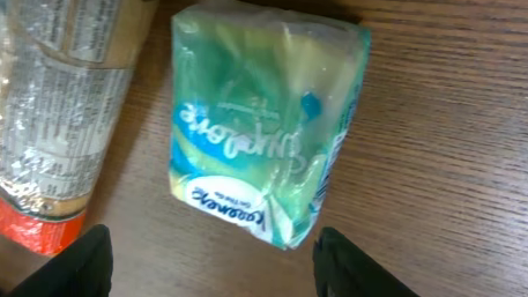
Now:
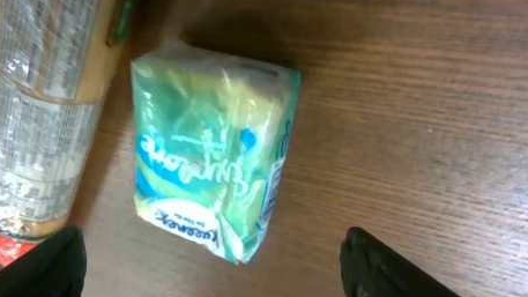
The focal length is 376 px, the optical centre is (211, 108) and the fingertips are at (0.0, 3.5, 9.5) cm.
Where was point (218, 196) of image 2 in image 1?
[268, 174]
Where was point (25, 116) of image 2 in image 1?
[48, 82]
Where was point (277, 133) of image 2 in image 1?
[345, 100]
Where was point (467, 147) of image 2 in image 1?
out of view
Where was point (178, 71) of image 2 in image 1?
[229, 25]
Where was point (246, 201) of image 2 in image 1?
[302, 179]
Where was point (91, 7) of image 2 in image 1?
out of view
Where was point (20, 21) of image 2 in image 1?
out of view
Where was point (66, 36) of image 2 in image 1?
out of view
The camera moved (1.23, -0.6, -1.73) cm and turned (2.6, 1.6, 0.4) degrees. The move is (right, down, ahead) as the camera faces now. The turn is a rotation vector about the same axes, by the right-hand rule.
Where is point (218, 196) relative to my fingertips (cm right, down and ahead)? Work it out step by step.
In image 1: (268, 174)
Lens distortion: small
With the camera's turn undone = (268, 174) rotated by (-2.6, -1.6, -0.4) degrees = (258, 191)
Parallax in x = 258 - 218 = 40 px
Pixels from centre = 258 - 211 = 47 px
Depth = (focal length * move right - pixels from centre * move ahead) / parallax = (376 * 1.23 - 47 * (-1.73)) / 40 = (462.48 - (-81.31)) / 40 = 543.79 / 40 = 13.6 cm
Right of the camera = (x - centre x) * depth / focal length = (218 - 211) * 13.6 / 376 = 0.3 cm
Down from the camera = (y - centre y) * depth / focal length = (196 - 108) * 13.6 / 376 = 3.2 cm
From the fingertips = (right, down, depth) - fingertips = (0.3, 3.2, 13.6) - (0.0, 3.5, 9.5) = (0.3, -0.3, 4.1) cm
Between the fingers? no
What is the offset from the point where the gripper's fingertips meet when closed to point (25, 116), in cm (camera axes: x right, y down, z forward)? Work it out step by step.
In image 1: (48, 82)
Lens distortion: small
With the camera's turn undone = (48, 82) rotated by (-2.6, -1.6, -0.4) degrees = (36, 100)
Parallax in y = 100 - 116 = -16 px
Pixels from centre = 100 - 108 = -8 px
Depth = (focal length * move down - pixels from centre * move ahead) / parallax = (376 * (-0.6) - (-8) * (-1.73)) / (-16) = (-225.6 - 13.84) / (-16) = -239.44 / (-16) = 15.0 cm
Right of the camera = (x - centre x) * depth / focal length = (25 - 211) * 15.0 / 376 = -7.4 cm
Down from the camera = (y - centre y) * depth / focal length = (116 - 108) * 15.0 / 376 = 0.3 cm
From the fingertips = (right, down, depth) - fingertips = (-7.4, 0.3, 15.0) - (0.0, 3.5, 9.5) = (-7.4, -3.2, 5.5) cm
Between the fingers? no
